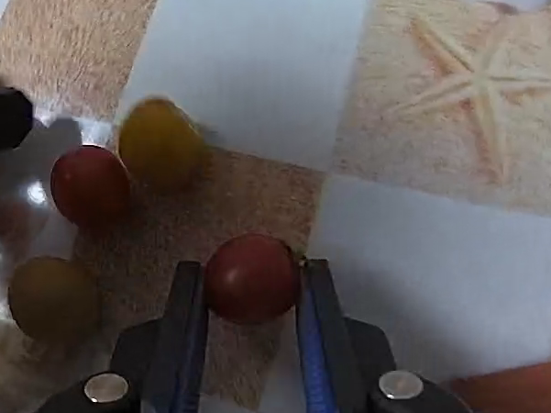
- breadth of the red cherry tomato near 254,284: 20 mm
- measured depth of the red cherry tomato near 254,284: 114 mm
